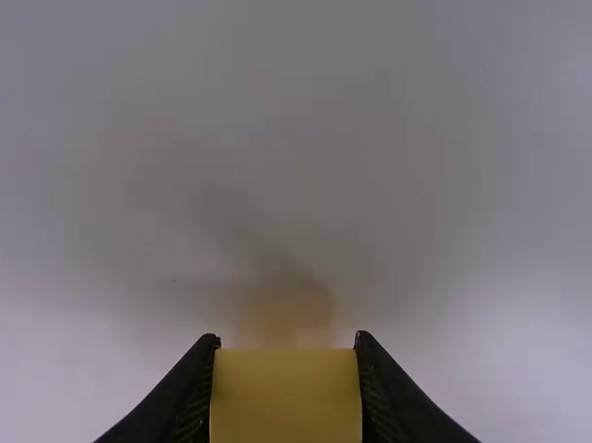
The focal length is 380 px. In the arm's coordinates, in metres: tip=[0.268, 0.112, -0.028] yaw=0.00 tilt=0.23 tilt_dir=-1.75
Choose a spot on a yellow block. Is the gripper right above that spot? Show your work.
Yellow block: at (287, 396)
Spot straight below the gripper: (284, 353)
Gap right in the picture ≈ 0.001 m
Gap up in the picture ≈ 0.005 m, ignoring height (the point only appears below the landing spot because of the viewpoint)
Picture right, in the arm's axes = (cos(yaw), sin(yaw)) = (cos(0.00), sin(0.00)) = (1.000, 0.000)
Picture up, in the arm's axes = (-sin(yaw), cos(yaw)) = (0.000, 1.000)
Move = gap right × picture right + gap up × picture up = 0.001 × (1.000, 0.000) + 0.005 × (0.000, 1.000) = (0.001, 0.005) m
New position = tip + move = (0.268, 0.112) + (0.001, 0.005) = (0.269, 0.117) m
Distance to move = √(0.001² + 0.005²) = 0.005 m
Lined up (within 0.02 m)? 0.005 < 0.02, so yes
